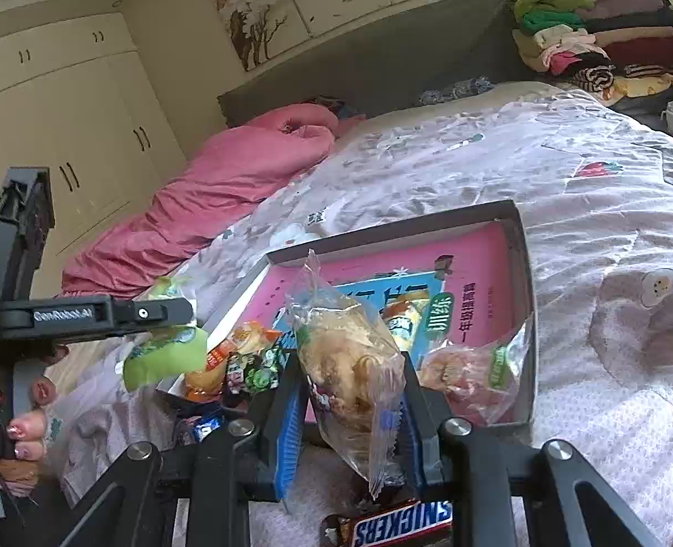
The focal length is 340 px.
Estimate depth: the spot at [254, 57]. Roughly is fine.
216 centimetres.
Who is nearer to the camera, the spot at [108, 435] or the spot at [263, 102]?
The spot at [108, 435].
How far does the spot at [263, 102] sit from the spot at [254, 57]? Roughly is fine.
42 centimetres.
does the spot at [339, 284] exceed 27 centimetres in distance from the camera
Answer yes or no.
Yes.
